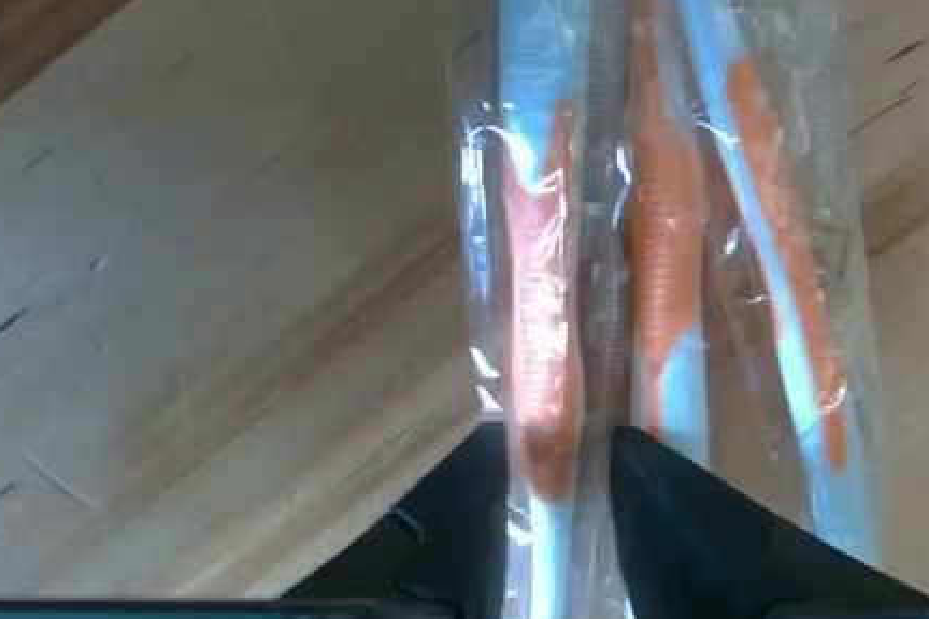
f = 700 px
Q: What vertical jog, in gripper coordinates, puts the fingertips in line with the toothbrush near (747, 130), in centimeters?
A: up by 4.9 cm
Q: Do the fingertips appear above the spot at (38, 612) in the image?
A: yes
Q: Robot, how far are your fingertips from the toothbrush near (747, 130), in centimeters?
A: 5.6 cm
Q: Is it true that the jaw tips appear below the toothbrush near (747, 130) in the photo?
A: yes
